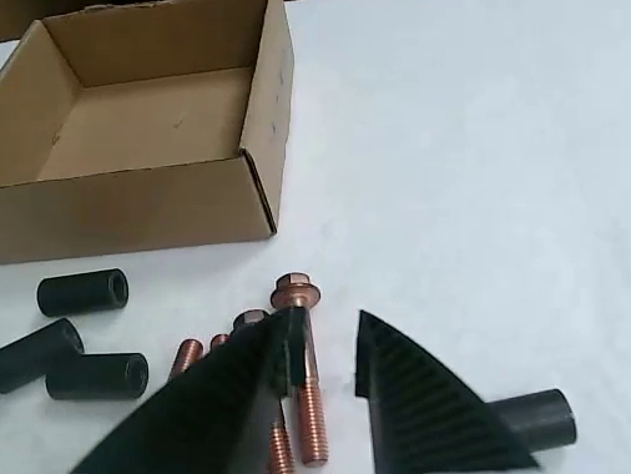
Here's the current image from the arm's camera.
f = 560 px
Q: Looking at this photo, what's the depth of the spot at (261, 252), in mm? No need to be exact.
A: About 268 millimetres.
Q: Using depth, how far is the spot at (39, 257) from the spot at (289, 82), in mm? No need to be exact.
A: About 170 millimetres.
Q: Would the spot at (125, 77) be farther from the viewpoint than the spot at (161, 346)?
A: Yes.
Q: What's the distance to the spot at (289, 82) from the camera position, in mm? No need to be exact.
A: About 344 millimetres.
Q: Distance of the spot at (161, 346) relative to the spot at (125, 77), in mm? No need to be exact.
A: About 214 millimetres.
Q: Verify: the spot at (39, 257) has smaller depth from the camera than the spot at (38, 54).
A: Yes.
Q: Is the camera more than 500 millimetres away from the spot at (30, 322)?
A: No.
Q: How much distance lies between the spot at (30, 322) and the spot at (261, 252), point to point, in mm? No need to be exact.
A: About 109 millimetres.
